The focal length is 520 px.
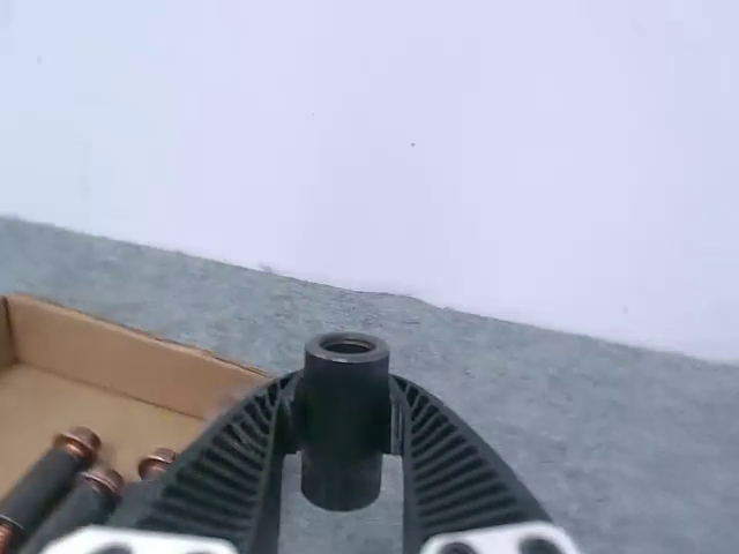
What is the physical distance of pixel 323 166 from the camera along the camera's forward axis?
0.41 m

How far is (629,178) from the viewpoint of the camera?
42.9 centimetres

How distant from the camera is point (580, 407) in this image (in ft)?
1.21

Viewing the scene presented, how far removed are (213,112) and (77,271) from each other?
0.15 m

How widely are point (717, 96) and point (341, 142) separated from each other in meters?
0.29

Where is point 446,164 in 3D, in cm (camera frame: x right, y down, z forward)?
(5.1, -9.0, 41.3)

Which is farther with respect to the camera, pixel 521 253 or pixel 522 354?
pixel 521 253

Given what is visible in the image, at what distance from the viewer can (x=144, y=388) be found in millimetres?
268

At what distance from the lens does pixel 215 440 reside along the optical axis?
9.4cm

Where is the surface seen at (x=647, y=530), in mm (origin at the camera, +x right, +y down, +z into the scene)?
(144, 137, 283)

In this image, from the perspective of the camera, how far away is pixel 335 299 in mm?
414

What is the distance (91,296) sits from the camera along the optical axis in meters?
0.34

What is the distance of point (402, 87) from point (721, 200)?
29.1cm

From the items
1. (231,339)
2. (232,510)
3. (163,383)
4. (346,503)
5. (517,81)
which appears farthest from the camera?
(517,81)

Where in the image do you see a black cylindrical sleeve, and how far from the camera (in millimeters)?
[344,382], 106 millimeters

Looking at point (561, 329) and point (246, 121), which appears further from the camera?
point (561, 329)

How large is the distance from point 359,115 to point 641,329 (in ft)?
1.13

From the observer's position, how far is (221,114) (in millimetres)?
382
